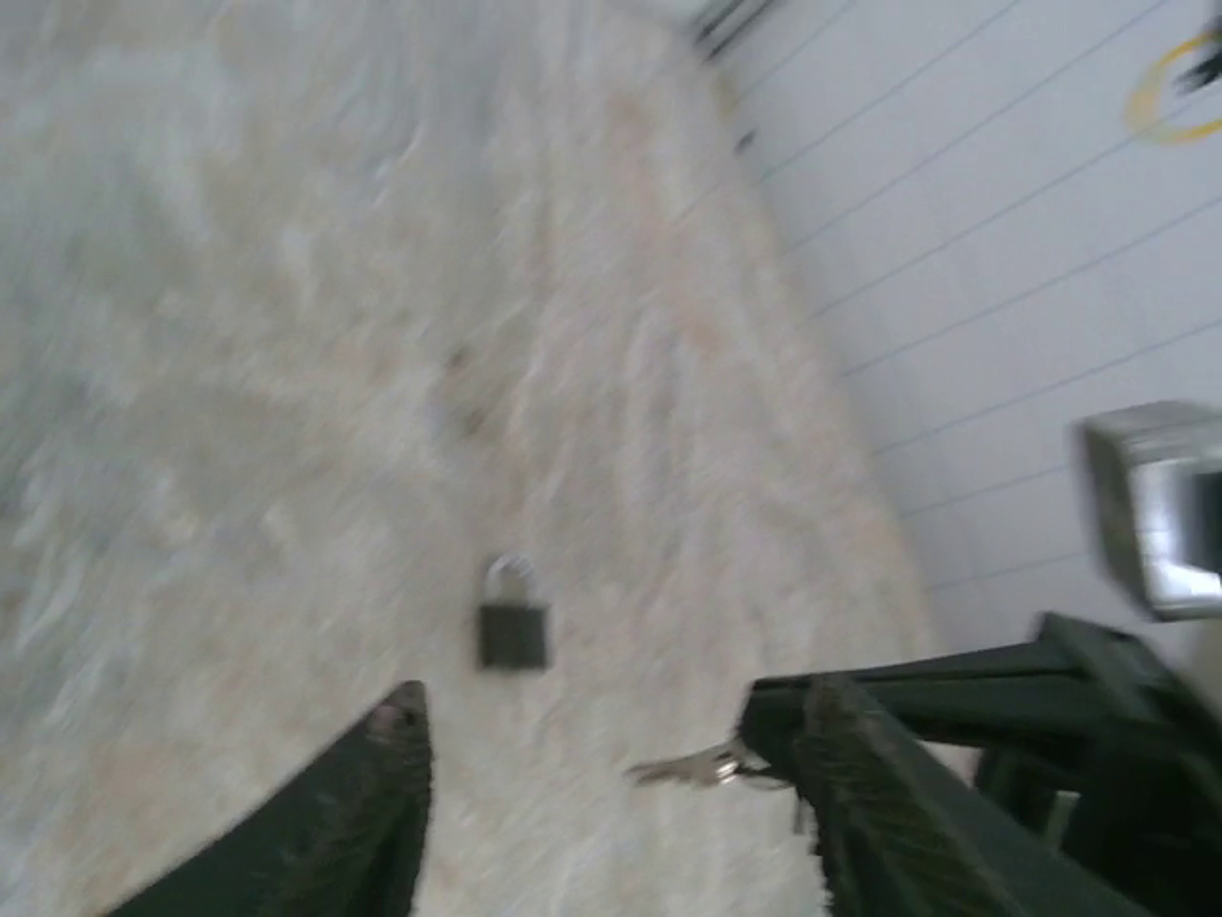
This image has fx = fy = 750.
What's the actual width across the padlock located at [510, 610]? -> 3.0 centimetres
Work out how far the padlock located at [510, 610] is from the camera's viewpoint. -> 31.9 centimetres
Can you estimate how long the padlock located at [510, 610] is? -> 5.2 centimetres
